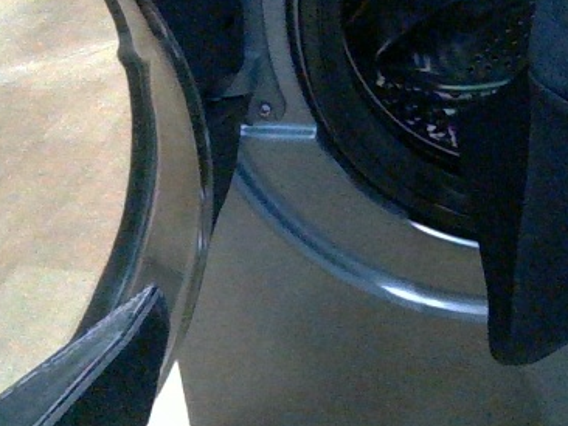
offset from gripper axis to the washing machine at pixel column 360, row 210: 5 millimetres to the left; 197 millimetres down
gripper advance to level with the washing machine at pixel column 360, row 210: 357 millimetres
